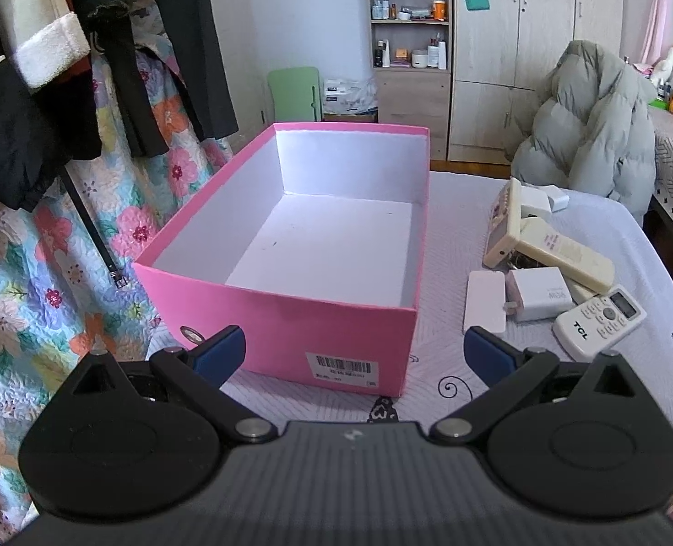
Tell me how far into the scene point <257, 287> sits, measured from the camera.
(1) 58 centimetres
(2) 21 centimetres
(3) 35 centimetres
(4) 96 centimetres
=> (3)
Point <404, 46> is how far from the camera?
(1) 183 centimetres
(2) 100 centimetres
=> (1)
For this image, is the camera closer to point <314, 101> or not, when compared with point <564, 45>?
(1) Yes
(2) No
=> (2)
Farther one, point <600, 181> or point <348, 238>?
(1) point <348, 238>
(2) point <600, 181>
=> (2)
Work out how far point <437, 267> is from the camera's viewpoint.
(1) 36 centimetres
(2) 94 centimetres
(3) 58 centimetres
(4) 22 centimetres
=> (1)
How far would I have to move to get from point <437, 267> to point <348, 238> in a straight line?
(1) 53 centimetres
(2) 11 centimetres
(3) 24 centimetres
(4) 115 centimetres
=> (2)
